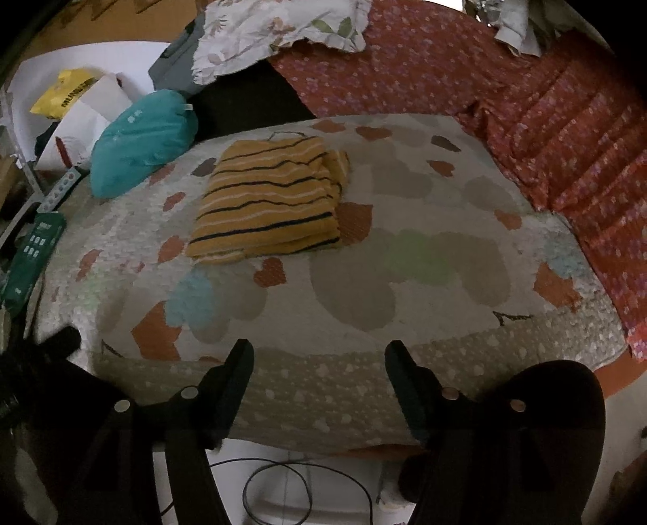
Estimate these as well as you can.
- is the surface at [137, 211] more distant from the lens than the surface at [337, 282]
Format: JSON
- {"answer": true}
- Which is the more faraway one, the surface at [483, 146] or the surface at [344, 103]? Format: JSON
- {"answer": "surface at [344, 103]"}
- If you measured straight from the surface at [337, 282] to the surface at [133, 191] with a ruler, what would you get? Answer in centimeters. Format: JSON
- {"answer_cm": 63.7}
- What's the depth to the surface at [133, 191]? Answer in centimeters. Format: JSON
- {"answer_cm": 51.9}
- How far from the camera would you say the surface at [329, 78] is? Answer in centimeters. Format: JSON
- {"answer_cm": 51.0}
